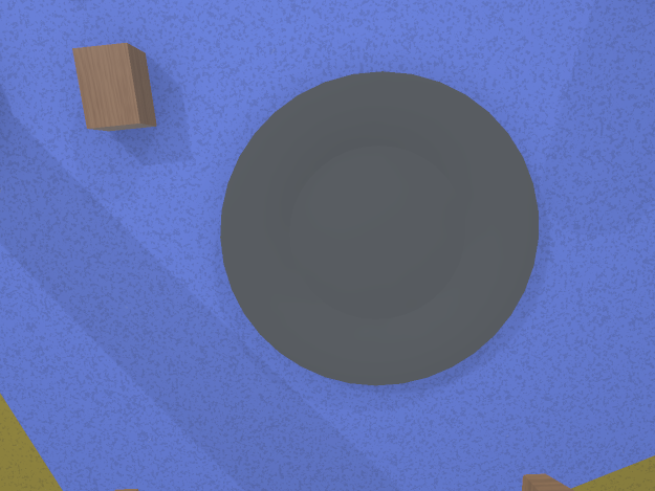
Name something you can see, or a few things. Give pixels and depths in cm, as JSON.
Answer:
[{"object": "plate", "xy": [379, 228], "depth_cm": 33.4}, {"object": "block", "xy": [114, 87], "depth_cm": 29.4}]

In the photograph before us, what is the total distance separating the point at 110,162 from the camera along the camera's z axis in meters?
0.331

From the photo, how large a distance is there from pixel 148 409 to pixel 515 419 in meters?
0.281

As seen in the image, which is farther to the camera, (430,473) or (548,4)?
(430,473)

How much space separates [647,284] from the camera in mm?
345

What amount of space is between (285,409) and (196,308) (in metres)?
0.103

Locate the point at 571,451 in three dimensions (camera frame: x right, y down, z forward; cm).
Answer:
(18.8, 15.9, 36.9)

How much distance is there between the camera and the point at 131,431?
1.210 ft

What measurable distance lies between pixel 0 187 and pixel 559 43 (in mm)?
395

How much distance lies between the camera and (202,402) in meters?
0.364

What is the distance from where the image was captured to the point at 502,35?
12.38 inches

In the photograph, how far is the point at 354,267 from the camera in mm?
340

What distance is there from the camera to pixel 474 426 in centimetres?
36.6

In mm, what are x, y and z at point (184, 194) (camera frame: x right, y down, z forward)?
(-100, -36, 335)

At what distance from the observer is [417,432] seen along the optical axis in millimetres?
367

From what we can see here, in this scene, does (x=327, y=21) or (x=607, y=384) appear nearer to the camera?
(x=327, y=21)

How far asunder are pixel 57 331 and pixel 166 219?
0.397 ft

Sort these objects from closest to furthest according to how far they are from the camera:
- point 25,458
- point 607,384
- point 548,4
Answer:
point 548,4 < point 607,384 < point 25,458
